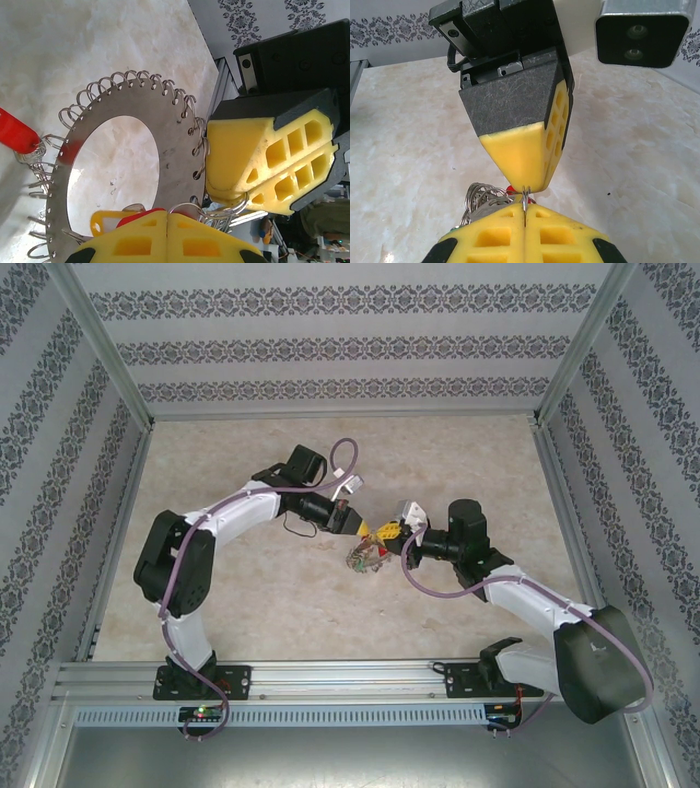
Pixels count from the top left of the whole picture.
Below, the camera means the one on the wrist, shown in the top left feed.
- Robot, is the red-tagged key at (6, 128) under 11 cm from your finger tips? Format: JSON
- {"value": false}
